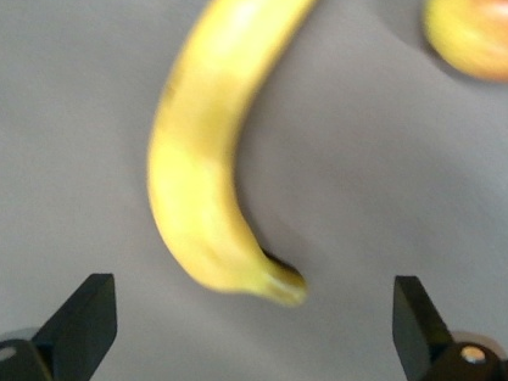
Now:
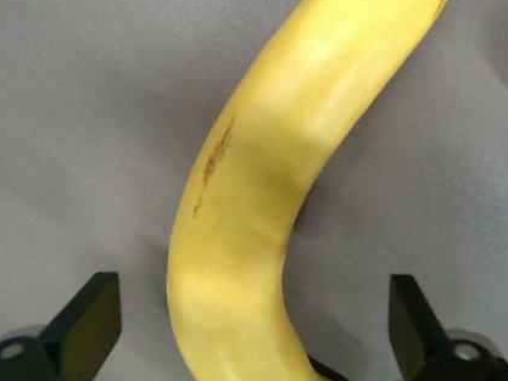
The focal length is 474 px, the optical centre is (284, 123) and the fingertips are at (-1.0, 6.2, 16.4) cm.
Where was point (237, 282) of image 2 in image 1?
[196, 175]
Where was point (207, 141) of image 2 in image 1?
[168, 80]
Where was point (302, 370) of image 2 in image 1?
[252, 251]
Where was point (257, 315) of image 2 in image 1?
[210, 200]
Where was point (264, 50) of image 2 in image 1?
[201, 17]
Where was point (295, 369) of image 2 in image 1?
[246, 249]
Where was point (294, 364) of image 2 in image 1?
[245, 246]
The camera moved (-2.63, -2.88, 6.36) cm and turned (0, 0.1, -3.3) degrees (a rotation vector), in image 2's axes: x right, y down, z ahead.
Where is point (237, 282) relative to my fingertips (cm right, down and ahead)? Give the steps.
Match in image 1: (196, 175)
Lens distortion: small
Corrected for the turn = (196, 175) rotated by (0, -0.1, 3.3) degrees = (192, 170)
Disparity in y = 170 - 282 = -112 px
Pixels from centre = 170 - 123 = 47 px
Depth = (focal length · move down - pixels from centre · move ahead) / disparity = (474 · (-2.88) - 47 · 6.36) / (-112) = (-1365.12 - 298.92) / (-112) = -1664.04 / (-112) = 14.9 cm
Right of the camera = (x - centre x) · depth / focal length = (237 - 284) · 14.9 / 474 = -1.5 cm
Down from the camera = (y - centre y) · depth / focal length = (282 - 123) · 14.9 / 474 = 5.0 cm
From the fingertips = (right, down, depth) - fingertips = (-1.5, 5.0, 14.9) - (-1.0, 6.2, 16.4) = (-0.5, -1.2, -1.5) cm
Between the fingers? maybe
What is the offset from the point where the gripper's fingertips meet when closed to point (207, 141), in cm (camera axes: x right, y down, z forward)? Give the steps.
Match in image 1: (168, 80)
Lens distortion: small
Corrected for the turn = (168, 80) rotated by (0, -0.1, 3.3) degrees = (170, 73)
Disparity in y = 73 - 141 = -68 px
Pixels from centre = 73 - 123 = -50 px
Depth = (focal length · move down - pixels from centre · move ahead) / disparity = (474 · (-2.88) - (-50) · 6.36) / (-68) = (-1365.12 - (-318)) / (-68) = -1047.12 / (-68) = 15.4 cm
Right of the camera = (x - centre x) · depth / focal length = (207 - 284) · 15.4 / 474 = -2.5 cm
Down from the camera = (y - centre y) · depth / focal length = (141 - 123) · 15.4 / 474 = 0.6 cm
From the fingertips = (right, down, depth) - fingertips = (-2.5, 0.6, 15.4) - (-1.0, 6.2, 16.4) = (-1.5, -5.6, -1.0) cm
Between the fingers? no
